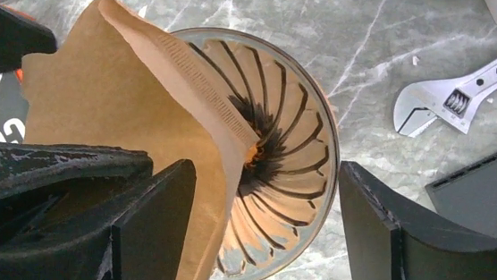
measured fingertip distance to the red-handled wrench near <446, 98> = 24.7 cm
